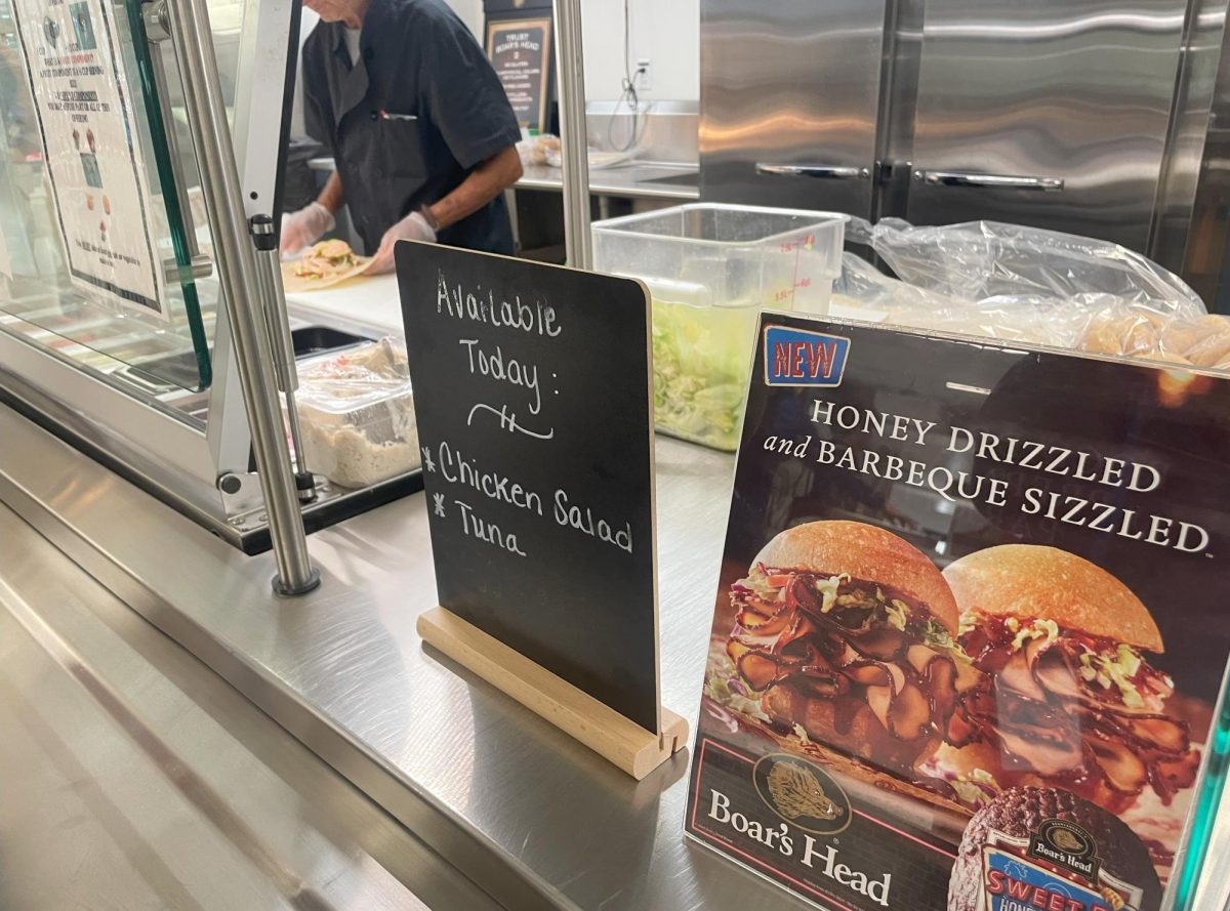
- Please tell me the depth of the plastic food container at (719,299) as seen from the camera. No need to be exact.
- around 38 inches
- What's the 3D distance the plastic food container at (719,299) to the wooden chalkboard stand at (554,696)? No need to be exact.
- around 15 inches
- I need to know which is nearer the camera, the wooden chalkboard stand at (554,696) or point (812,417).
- point (812,417)
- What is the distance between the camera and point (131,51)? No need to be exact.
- around 31 inches
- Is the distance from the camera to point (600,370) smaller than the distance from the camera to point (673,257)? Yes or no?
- yes
